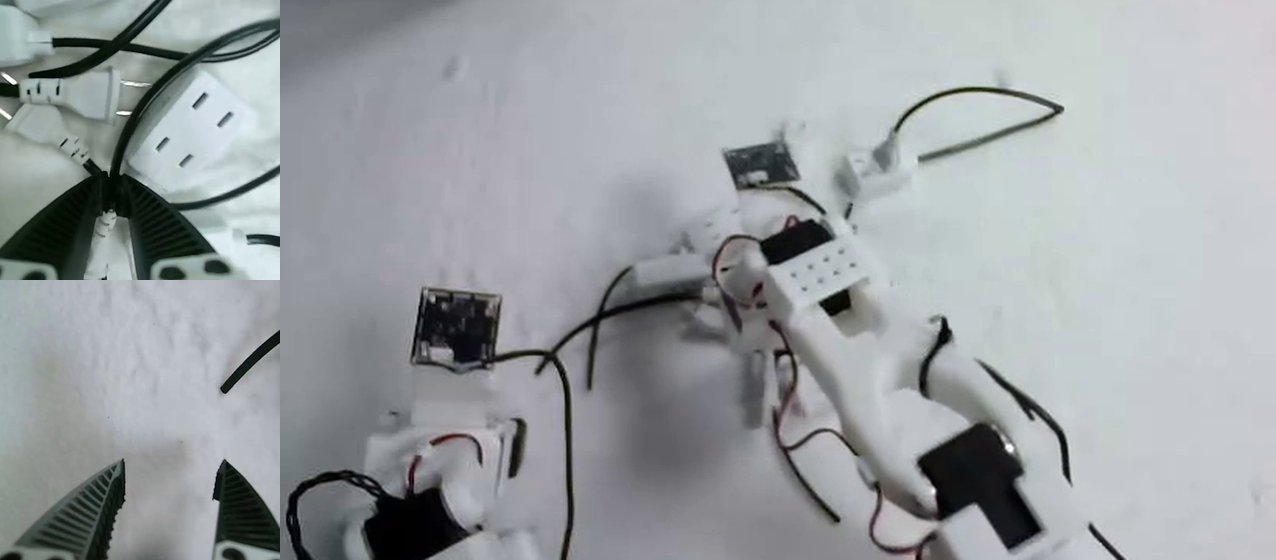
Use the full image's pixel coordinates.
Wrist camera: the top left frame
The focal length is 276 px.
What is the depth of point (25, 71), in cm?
12.4
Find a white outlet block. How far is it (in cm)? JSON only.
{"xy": [190, 130], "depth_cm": 11.8}
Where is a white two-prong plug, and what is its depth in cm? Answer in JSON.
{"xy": [74, 94], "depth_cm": 11.7}
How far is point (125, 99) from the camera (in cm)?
12.6
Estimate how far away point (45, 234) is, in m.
0.092
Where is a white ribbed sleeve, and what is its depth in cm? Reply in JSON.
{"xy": [105, 230], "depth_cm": 13.2}
